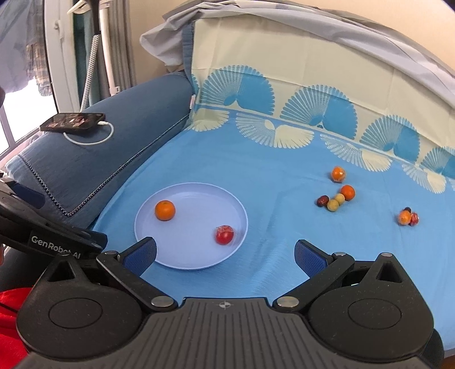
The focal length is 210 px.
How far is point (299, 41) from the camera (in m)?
0.53
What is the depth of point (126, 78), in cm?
91.0
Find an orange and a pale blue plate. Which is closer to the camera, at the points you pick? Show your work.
Orange: at (165, 210), depth ~ 37.1 cm
Pale blue plate: at (193, 260), depth ~ 32.1 cm
Compare the depths: 32.1 < 37.1
Closer: pale blue plate
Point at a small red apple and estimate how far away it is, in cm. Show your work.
Position in the image: (224, 234)
Edges: (223, 244), (226, 225)
Size in pixels = sqrt((226 - 223)**2 + (244 - 225)**2) = 19 px
Physical size ~ 3.2 cm
Depth = focal length * physical size / size in pixels = 210 * 3.2 / 19 = 35.4 cm
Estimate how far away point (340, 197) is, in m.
0.42
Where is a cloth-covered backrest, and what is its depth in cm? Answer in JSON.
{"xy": [299, 65], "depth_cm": 57.7}
